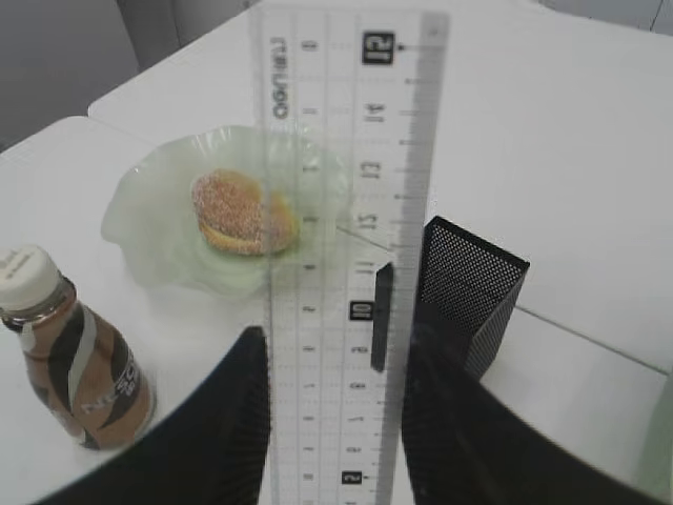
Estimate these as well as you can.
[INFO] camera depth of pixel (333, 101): 8.9 centimeters
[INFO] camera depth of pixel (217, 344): 42.1 centimeters
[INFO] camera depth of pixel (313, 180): 9.4 centimeters
